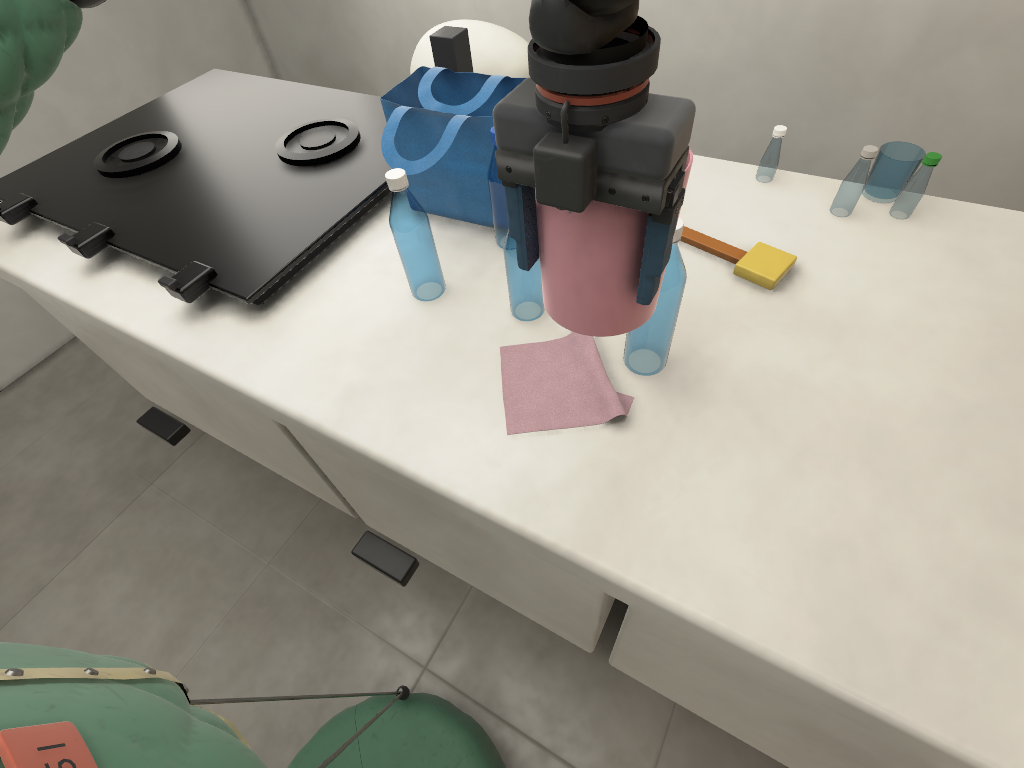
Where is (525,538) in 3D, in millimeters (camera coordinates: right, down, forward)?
(18, 205, 661)

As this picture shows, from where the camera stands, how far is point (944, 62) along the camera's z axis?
1384mm

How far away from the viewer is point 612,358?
819 mm

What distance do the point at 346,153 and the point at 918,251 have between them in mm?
1229

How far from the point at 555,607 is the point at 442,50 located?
1.197 metres

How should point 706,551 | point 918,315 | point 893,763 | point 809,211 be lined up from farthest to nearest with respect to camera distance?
point 809,211
point 918,315
point 893,763
point 706,551

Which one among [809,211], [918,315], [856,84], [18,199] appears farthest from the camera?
[856,84]

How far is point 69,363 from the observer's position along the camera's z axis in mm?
2184

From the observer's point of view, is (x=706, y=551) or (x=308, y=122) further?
(x=308, y=122)

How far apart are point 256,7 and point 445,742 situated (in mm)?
3112

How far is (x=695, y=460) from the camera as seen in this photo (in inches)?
27.34

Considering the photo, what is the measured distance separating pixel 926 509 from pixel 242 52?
320.0 cm

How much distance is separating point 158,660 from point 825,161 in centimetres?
258.8

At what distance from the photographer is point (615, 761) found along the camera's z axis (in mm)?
1180

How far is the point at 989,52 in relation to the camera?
4.357ft

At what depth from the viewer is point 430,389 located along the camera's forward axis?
32.02 inches

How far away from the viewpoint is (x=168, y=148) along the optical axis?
1289 mm

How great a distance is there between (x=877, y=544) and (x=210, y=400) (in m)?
1.385

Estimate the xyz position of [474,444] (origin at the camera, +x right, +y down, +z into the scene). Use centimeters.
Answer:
(-5.6, 9.0, 74.2)

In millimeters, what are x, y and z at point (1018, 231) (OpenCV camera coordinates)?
(930, -280, 917)

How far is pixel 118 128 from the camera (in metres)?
1.438

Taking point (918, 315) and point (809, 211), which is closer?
point (918, 315)

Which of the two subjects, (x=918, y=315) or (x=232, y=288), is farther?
(x=232, y=288)
